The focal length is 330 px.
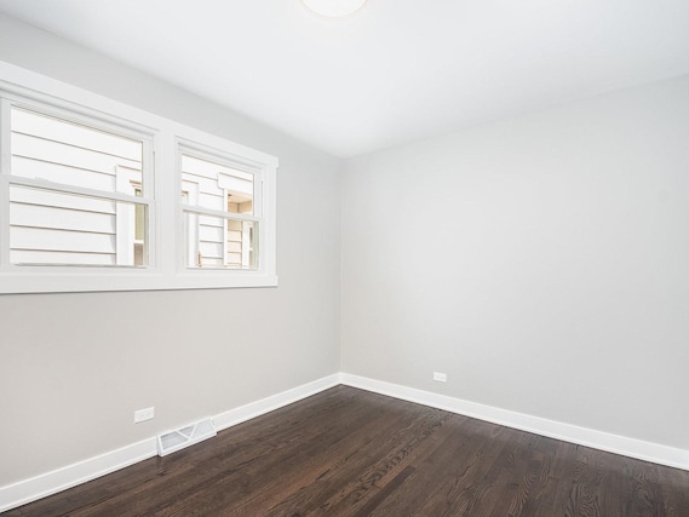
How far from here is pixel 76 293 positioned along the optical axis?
79.8 inches

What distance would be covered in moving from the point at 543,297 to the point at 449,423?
4.41 feet

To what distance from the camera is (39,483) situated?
187 cm

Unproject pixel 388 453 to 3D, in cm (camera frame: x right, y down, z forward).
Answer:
(32, 142, 244)

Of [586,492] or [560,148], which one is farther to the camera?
[560,148]

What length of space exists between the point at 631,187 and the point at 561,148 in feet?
1.86

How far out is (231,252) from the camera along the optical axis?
10.2ft

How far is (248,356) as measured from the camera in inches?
118

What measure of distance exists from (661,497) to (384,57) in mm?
3160

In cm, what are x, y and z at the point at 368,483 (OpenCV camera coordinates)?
(15, 140, 208)

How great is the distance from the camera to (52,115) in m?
2.02

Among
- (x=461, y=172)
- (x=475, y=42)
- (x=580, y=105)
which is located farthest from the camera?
(x=461, y=172)

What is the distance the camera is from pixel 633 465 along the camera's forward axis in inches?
91.4

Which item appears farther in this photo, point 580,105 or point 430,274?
point 430,274

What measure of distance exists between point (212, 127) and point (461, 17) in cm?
198

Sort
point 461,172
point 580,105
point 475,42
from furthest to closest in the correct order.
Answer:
point 461,172 → point 580,105 → point 475,42

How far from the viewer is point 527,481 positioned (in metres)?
2.14

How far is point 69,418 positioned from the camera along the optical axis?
78.3 inches

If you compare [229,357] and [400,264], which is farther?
[400,264]

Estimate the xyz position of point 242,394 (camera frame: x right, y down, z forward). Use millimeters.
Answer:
(-901, 1200, 2944)

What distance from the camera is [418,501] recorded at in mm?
1929

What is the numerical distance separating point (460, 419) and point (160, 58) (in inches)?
145

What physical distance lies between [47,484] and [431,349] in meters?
2.99
